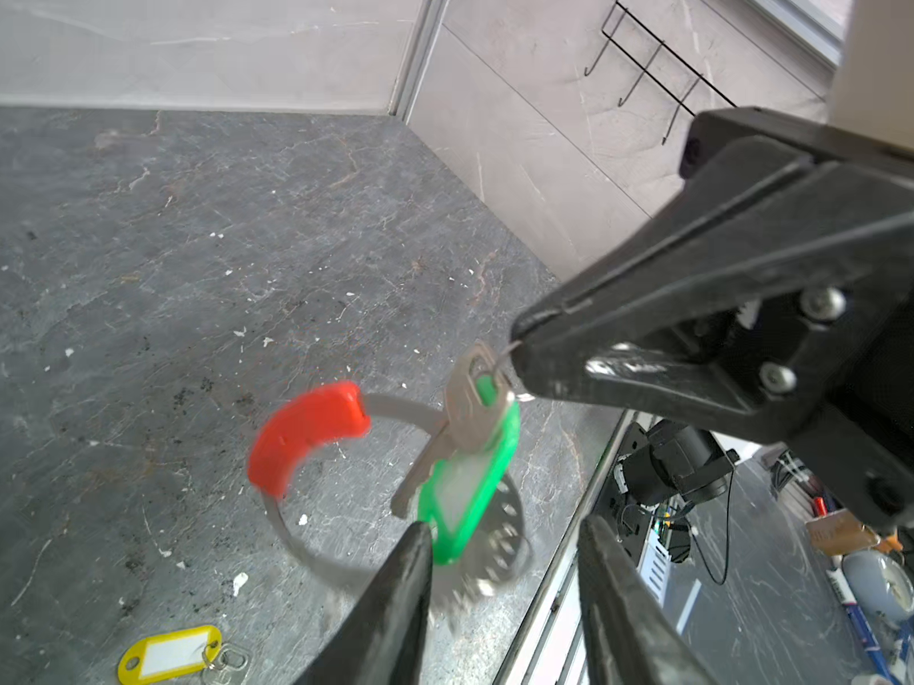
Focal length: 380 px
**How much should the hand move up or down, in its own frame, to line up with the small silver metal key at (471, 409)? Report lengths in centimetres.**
The TCP, moving up or down in the tool frame to center on the small silver metal key at (471, 409), needs to go 3 centimetres up.

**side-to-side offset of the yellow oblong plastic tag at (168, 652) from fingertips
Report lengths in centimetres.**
Estimate: 21 centimetres to the left.

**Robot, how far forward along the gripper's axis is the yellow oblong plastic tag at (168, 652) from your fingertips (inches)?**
The yellow oblong plastic tag at (168, 652) is 3 inches ahead.

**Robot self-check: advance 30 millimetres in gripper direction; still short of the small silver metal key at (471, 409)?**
No

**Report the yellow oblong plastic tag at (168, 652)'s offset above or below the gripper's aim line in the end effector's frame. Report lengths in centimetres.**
The TCP, moving up or down in the gripper's frame to center on the yellow oblong plastic tag at (168, 652), needs to go 19 centimetres down.

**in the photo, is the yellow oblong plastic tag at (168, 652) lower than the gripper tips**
Yes.

